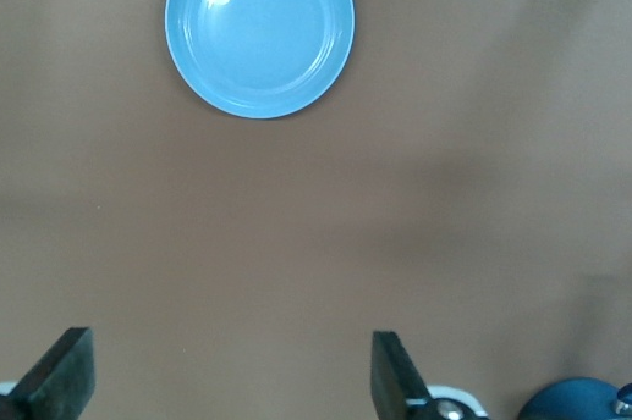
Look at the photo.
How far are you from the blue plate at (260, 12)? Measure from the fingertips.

The fingertips are 419mm from the blue plate at (260, 12).

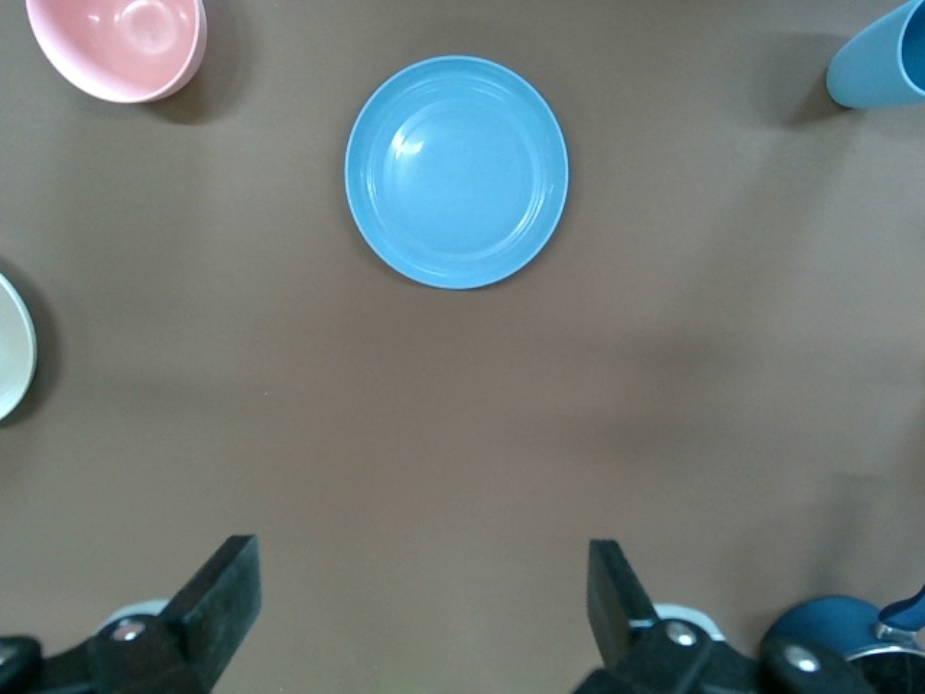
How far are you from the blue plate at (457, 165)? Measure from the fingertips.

The fingertips are 418mm from the blue plate at (457, 165).

